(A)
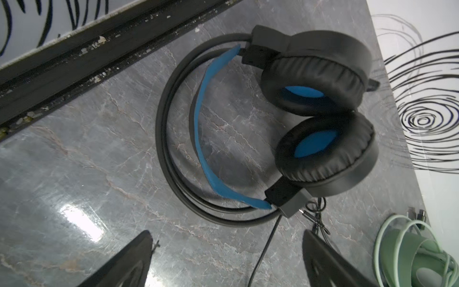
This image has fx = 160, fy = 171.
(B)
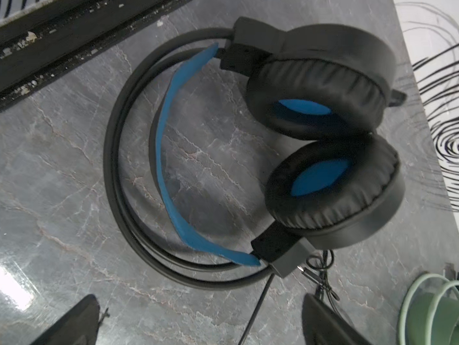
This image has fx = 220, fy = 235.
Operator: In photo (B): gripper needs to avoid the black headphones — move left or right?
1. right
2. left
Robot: 2. left
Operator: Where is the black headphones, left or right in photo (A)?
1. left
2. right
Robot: 2. right
